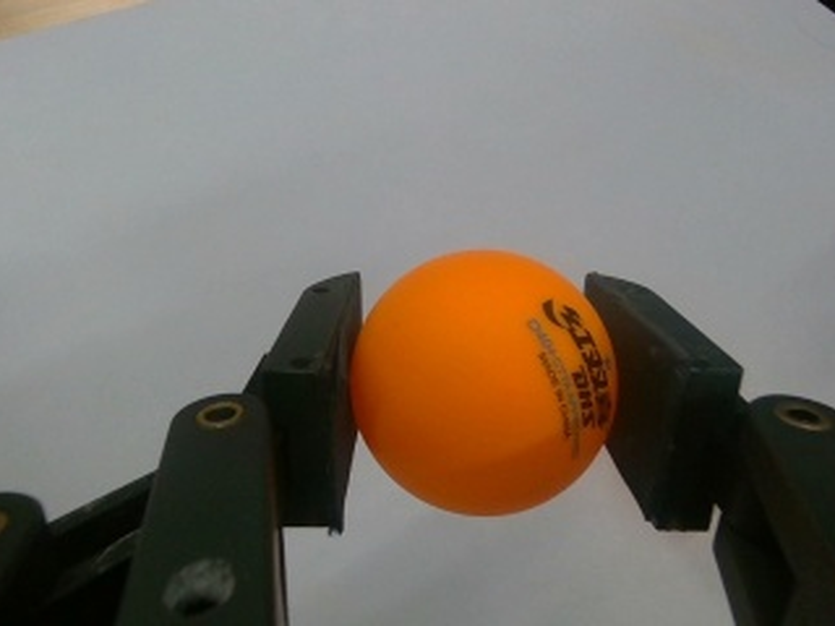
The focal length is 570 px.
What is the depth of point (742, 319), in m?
0.259
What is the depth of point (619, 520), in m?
0.205
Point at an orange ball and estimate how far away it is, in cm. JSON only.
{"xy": [486, 384], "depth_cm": 7.9}
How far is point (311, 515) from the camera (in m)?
0.081
